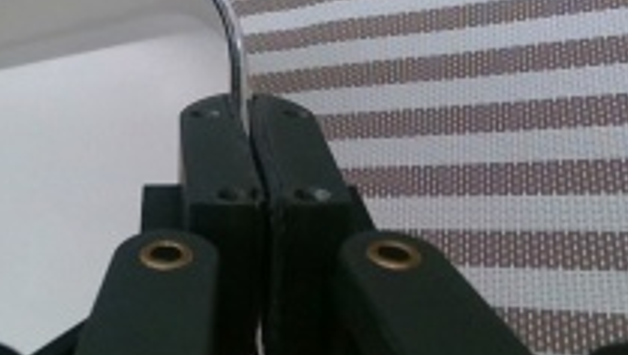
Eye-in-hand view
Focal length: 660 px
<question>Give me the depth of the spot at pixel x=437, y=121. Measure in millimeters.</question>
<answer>The spot at pixel x=437, y=121 sits about 230 millimeters away.</answer>
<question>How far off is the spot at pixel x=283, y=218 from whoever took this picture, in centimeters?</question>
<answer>7.8 centimeters from the camera.</answer>
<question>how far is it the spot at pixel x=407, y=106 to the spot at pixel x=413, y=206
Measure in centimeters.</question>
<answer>Somewhere around 3.9 centimeters.</answer>
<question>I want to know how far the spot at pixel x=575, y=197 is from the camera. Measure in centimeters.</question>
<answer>20.4 centimeters from the camera.</answer>
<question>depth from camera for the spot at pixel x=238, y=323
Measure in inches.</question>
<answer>About 3.3 inches from the camera.</answer>
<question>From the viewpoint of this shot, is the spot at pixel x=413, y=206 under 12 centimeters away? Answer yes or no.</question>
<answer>no</answer>
